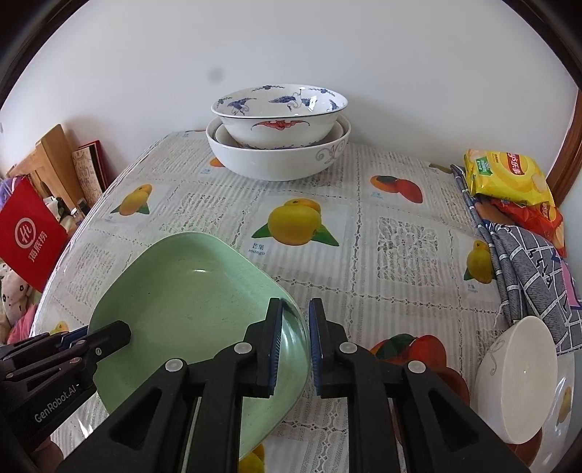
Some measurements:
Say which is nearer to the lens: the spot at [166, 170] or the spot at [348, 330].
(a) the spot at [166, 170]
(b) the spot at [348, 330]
(b) the spot at [348, 330]
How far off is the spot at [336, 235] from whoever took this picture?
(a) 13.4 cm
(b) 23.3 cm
(b) 23.3 cm
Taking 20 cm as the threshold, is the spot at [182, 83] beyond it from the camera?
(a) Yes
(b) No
(a) Yes
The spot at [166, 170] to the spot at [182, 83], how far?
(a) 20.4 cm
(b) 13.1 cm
(a) 20.4 cm
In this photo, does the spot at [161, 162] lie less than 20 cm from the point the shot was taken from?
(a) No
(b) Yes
(a) No
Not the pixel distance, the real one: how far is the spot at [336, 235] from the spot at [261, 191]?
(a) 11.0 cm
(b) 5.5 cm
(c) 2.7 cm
(a) 11.0 cm
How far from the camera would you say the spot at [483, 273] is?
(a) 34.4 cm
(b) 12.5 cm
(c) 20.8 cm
(c) 20.8 cm
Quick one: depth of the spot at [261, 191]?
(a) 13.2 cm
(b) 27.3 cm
(b) 27.3 cm
